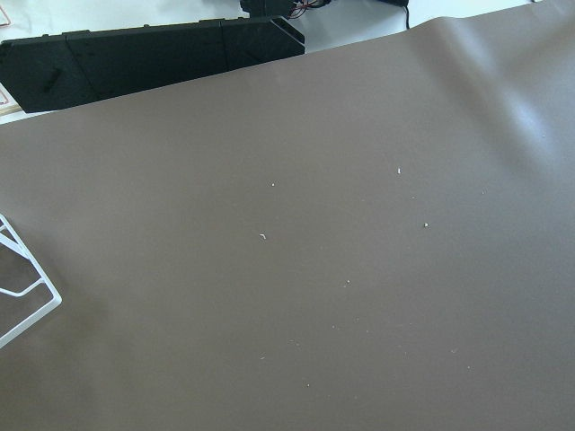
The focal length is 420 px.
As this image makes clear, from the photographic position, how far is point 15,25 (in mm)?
701

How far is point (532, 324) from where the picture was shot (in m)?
0.415

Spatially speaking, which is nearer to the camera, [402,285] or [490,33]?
[402,285]

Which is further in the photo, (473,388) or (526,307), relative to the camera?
(526,307)

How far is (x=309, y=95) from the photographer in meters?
0.529

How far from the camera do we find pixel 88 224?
449 mm

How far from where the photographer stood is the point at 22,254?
0.413 meters

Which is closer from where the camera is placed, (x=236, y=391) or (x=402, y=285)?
(x=236, y=391)

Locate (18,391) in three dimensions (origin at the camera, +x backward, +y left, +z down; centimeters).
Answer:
(-37.9, 24.6, 15.8)

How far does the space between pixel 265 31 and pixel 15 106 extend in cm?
40.0

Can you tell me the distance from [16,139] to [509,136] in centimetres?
59.1

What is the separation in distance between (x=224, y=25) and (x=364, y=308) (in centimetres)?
37.1

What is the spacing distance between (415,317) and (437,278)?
0.049 meters

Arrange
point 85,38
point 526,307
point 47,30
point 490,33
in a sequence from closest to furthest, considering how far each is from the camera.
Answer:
point 526,307 < point 85,38 < point 490,33 < point 47,30

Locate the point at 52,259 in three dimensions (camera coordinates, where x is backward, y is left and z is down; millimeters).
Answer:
(-432, 244, 43)

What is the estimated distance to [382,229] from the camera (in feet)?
1.490

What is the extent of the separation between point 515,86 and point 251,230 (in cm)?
39.4

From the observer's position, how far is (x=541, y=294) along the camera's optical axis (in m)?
0.428

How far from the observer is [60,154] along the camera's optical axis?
1.590 feet

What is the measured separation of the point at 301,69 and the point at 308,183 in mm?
170

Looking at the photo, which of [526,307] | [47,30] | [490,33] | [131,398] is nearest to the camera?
[131,398]

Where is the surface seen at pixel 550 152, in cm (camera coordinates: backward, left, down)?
(-50.1, -31.6, -7.9)

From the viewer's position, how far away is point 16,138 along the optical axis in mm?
492
